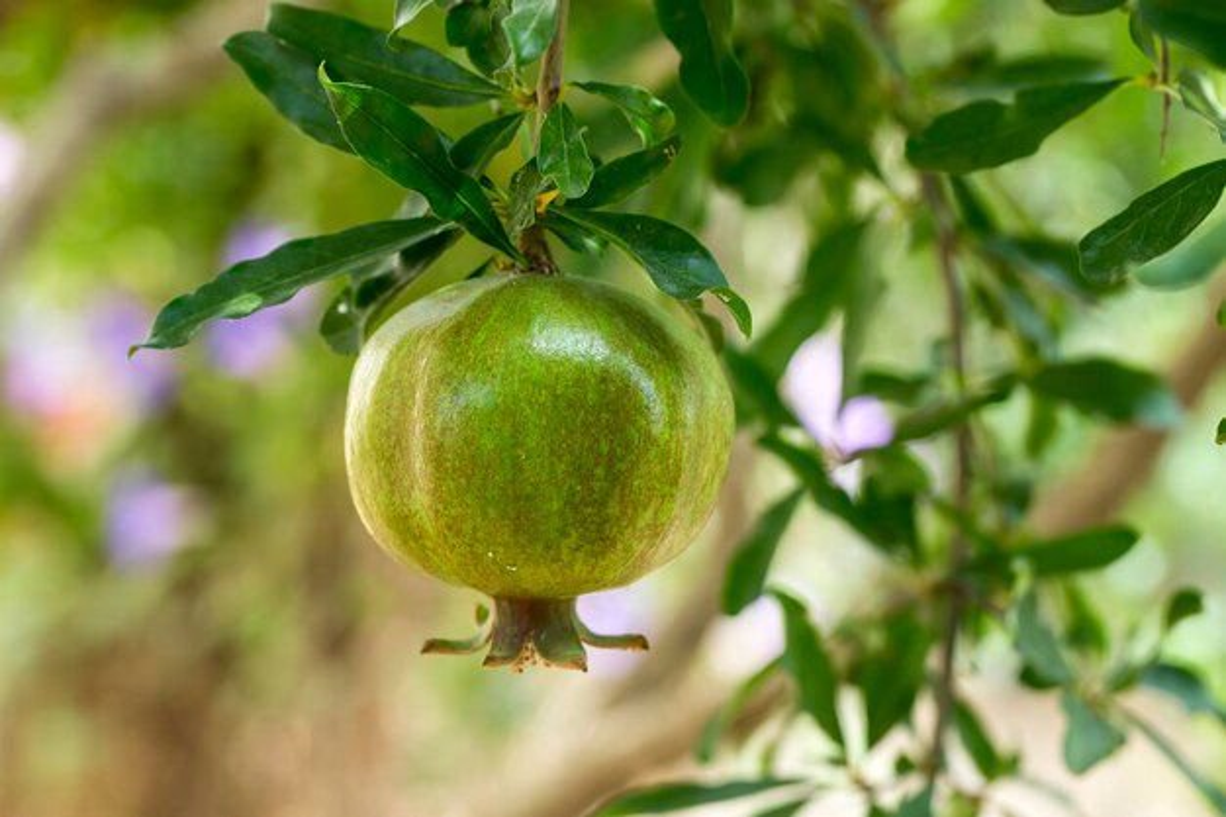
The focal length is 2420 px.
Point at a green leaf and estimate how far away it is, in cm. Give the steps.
Location: (284, 277)
Endpoints: (140, 347), (441, 222)
Apparent span = √((441 - 140)² + (347 - 222)²) = 326 px
Physical span ≈ 6.3 cm
Distance = focal length · physical span / apparent span = 2420 · 6.3 / 326 = 46.8 cm
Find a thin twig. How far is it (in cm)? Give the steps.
Location: (962, 457)
Endpoints: (933, 780), (939, 181)
Apparent span = √((939 - 933)² + (780 - 181)²) = 599 px
Physical span ≈ 16.8 cm
Distance = focal length · physical span / apparent span = 2420 · 16.8 / 599 = 67.9 cm
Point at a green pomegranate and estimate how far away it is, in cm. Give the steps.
Location: (537, 447)
Endpoints: (345, 451), (729, 443)
Apparent span = √((729 - 345)² + (451 - 443)²) = 384 px
Physical span ≈ 7.0 cm
Distance = focal length · physical span / apparent span = 2420 · 7.0 / 384 = 44.1 cm
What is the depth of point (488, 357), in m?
0.44
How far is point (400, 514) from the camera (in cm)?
44.6
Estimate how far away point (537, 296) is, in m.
0.45
